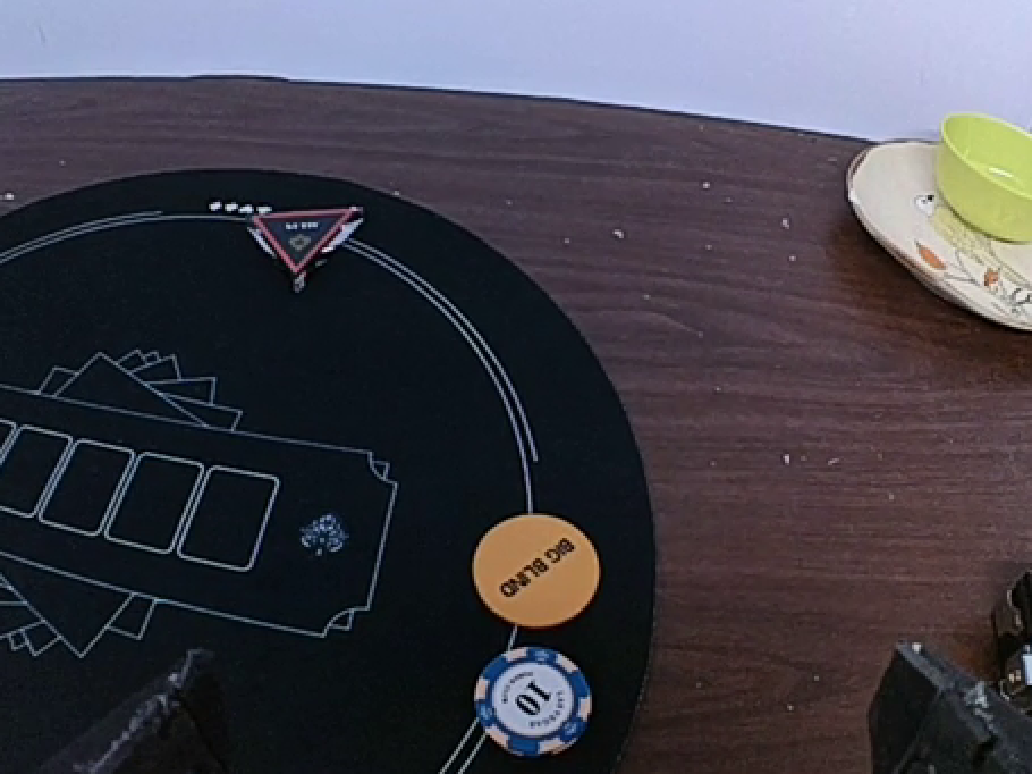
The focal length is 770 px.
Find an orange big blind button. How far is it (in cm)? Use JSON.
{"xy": [538, 566], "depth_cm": 28.3}
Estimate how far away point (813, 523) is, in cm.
31.2
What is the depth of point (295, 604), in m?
0.265
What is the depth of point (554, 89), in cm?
57.4
